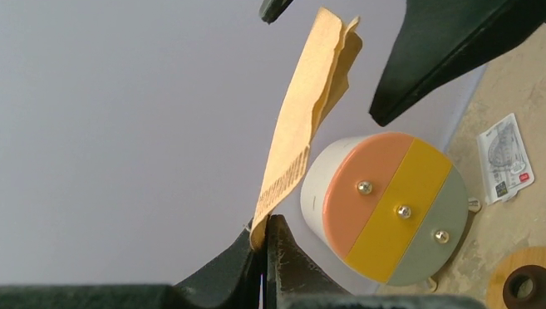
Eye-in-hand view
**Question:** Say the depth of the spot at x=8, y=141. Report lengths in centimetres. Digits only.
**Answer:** 60.2

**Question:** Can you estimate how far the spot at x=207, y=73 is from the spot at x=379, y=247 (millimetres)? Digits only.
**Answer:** 434

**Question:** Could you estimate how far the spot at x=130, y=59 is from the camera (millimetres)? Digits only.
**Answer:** 648

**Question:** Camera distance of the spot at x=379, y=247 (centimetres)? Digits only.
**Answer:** 53.5

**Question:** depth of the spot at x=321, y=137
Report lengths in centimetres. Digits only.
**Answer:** 72.9

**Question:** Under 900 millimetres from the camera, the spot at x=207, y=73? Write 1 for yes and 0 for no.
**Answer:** 1

